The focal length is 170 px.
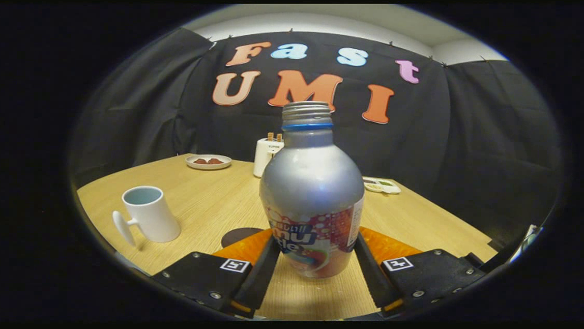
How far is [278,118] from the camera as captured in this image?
0.906 meters

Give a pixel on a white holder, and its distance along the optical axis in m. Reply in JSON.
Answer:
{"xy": [267, 154], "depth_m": 0.678}

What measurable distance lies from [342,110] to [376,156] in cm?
34.9

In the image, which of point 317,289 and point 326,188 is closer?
point 326,188

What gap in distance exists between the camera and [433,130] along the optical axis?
70.5cm

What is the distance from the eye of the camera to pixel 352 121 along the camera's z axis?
82.9cm

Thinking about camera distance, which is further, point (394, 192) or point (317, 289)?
point (394, 192)

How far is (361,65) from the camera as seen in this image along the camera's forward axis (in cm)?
74.2

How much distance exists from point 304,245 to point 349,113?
87.0 cm

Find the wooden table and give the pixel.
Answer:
(208,198)

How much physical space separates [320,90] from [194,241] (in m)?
0.924

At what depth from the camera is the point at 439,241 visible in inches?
8.55

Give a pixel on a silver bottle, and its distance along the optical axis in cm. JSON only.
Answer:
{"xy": [312, 184], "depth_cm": 8.9}

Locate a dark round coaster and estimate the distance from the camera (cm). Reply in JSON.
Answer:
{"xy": [240, 234], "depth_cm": 25.5}

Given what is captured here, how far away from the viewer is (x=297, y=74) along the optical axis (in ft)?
2.726

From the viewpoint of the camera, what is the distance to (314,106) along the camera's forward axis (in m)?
0.093

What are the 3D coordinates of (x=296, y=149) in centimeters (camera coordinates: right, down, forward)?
(0.3, -1.0, 9.9)

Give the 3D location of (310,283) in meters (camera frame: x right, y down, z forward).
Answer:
(0.018, 0.182, 0.165)

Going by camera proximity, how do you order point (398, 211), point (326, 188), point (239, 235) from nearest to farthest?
point (326, 188), point (239, 235), point (398, 211)

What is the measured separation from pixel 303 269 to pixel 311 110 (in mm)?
141

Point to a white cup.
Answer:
[149, 214]

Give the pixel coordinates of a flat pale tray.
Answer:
[382, 185]

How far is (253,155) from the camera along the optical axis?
98.2 cm
